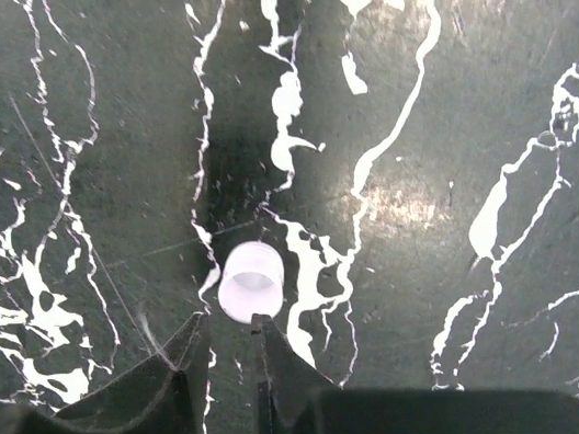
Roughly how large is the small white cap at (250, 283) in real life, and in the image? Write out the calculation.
Real size ≈ 2.7 cm
Edge pixels: (249, 322), (253, 241)
Apparent size = √((253 − 249)² + (322 − 241)²) = 81 px
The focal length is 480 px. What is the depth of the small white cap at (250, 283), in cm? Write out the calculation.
Distance = focal length × real size ÷ apparent size = 480 × 2.7 ÷ 81 = 16.0 cm
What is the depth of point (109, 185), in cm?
15.6
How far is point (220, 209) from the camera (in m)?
0.157
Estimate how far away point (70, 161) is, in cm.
15.3
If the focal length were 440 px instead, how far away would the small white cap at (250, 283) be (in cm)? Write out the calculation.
Distance = focal length × real size ÷ apparent size = 440 × 2.7 ÷ 81 = 14.7 cm
